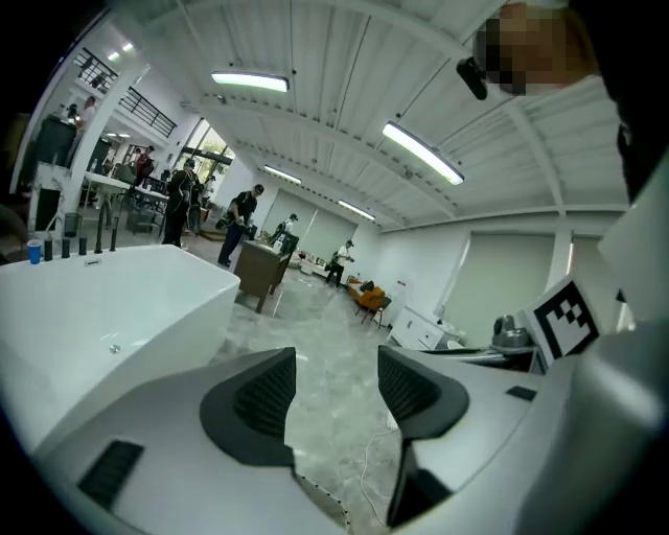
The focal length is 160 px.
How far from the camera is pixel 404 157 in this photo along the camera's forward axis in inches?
83.39

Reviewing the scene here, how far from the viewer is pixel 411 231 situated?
14.273ft

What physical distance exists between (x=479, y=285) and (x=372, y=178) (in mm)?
2961

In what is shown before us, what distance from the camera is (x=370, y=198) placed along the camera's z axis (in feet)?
13.618

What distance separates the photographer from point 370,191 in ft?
12.505

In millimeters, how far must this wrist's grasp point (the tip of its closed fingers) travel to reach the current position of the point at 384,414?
1548

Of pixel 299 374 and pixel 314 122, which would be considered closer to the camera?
pixel 299 374

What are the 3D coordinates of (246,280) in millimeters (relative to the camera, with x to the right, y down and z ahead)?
(-1059, 123, 1682)

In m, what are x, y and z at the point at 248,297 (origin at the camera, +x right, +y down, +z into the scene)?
(-1.241, 0.379, 2.011)

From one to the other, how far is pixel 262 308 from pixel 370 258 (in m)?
4.199

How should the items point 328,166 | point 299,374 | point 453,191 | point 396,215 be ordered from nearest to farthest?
point 299,374
point 453,191
point 328,166
point 396,215

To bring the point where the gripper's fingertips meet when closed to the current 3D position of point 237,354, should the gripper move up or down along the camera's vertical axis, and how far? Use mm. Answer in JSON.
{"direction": "down", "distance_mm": 615}

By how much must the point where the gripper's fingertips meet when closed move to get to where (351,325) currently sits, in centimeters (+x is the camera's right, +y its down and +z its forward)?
(24.4, 96.0, 268.0)

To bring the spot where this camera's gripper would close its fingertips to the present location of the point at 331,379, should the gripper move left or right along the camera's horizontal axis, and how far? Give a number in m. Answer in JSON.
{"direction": "left", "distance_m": 0.062}

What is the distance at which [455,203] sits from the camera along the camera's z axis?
2511mm

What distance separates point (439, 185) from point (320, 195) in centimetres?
335.9

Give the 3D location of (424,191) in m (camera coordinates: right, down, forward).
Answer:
(1.555, -1.403, 2.462)

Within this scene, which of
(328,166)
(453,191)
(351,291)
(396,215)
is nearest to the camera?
(453,191)

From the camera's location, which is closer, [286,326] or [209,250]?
[286,326]

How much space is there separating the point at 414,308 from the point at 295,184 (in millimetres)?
4632

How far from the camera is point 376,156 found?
2.239m

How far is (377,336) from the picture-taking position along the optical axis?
2770mm

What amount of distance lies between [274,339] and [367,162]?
10.734ft

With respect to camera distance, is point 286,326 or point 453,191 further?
point 453,191

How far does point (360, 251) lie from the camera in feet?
16.349

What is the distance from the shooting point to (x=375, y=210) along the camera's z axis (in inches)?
167.33

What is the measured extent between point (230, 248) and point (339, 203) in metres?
3.246
